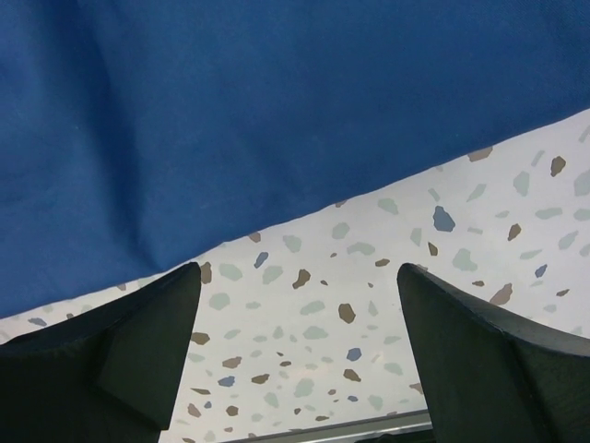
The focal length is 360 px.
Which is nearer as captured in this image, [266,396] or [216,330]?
[216,330]

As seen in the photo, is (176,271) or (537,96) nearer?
(176,271)

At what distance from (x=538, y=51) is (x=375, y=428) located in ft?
1.090

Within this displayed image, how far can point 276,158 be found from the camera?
222 mm

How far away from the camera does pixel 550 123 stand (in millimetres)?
195

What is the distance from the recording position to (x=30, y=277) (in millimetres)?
279

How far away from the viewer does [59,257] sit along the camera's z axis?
26.8 cm

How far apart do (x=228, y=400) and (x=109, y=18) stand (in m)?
0.317

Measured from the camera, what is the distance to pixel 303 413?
34.5 centimetres

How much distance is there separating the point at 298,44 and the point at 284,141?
5.3 cm

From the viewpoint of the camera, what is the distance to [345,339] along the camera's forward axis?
0.975ft

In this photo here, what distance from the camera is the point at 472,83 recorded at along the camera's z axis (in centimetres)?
18.7

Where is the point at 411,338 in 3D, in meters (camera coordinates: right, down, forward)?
(0.040, 0.040, 0.132)

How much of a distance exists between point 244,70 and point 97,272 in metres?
0.187

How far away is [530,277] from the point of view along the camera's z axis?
25.8 centimetres

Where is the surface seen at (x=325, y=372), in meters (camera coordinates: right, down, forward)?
(0.021, 0.127, 0.317)

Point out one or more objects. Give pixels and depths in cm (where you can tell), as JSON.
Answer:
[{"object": "speckled table", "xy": [396, 305]}, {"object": "royal-blue cloth", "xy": [277, 111], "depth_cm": 21.0}]

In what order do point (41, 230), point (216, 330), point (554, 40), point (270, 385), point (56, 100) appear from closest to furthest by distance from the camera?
1. point (554, 40)
2. point (56, 100)
3. point (41, 230)
4. point (216, 330)
5. point (270, 385)
